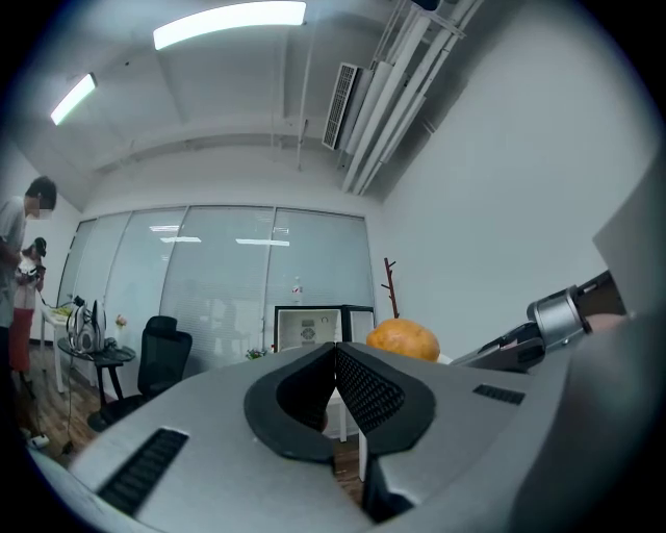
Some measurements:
From this vantage point, how far off is the food at (403, 340)?
1. 0.33 m
2. 0.07 m
3. 0.16 m
3
In the actual world, the spot at (235, 256) is how far from the food at (403, 340)?
1. 0.82 m
2. 1.58 m
2
Which one is closer up, the spot at (267, 205) or the spot at (468, 249)?
1. the spot at (267, 205)
2. the spot at (468, 249)
2
Quick check: how far is the spot at (468, 249) from the fridge at (309, 325)?
1. 2.10 m
2. 1.20 m
2
